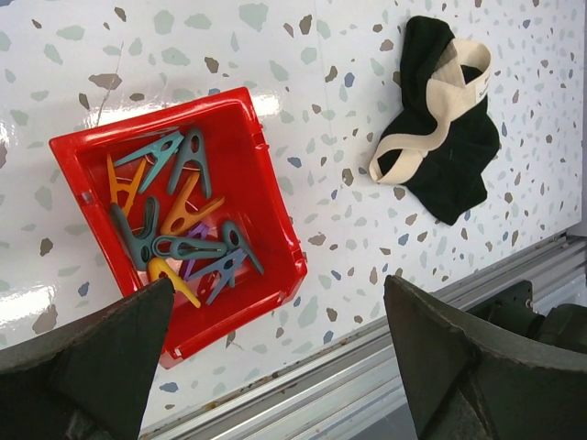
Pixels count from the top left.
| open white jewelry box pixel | No open white jewelry box visible |
| the spot at [169, 158] z distance from camera | 28 cm |
| the red bin at [275, 211] camera distance | 25 cm |
